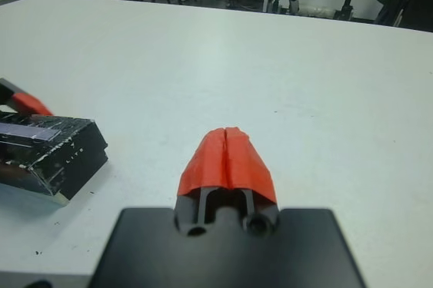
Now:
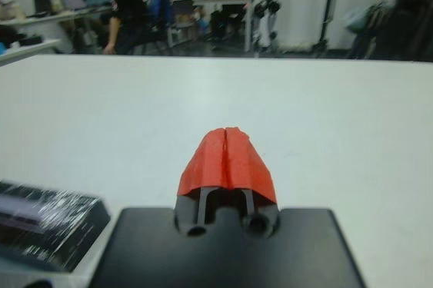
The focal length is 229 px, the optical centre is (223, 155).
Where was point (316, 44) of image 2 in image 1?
[340, 10]
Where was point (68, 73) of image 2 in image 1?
[71, 15]
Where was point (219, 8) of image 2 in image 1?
out of view
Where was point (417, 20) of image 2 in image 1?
out of view
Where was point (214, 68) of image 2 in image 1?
[229, 22]
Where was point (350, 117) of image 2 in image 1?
[374, 86]
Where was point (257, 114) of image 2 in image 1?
[273, 73]
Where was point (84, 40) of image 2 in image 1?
out of view
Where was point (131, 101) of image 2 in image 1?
[138, 50]
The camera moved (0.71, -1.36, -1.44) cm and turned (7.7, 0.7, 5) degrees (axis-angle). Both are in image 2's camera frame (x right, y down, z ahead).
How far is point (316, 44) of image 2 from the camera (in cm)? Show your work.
Match in image 1: (340, 10)
Lens distortion: small
With the camera's turn undone = (340, 10) rotated by (-7.7, -0.7, -5) degrees = (317, 42)
Parallax in y = 42 - 44 = -2 px, too small to triangulate
Depth: about 311.9 cm
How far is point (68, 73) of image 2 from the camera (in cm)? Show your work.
Match in image 1: (71, 15)
Lens distortion: small
With the camera's turn undone = (71, 15) rotated by (-7.7, -0.7, -5) degrees = (67, 66)
Parallax in y = 66 - 73 = -7 px, too small to triangulate
Depth: about 61.6 cm
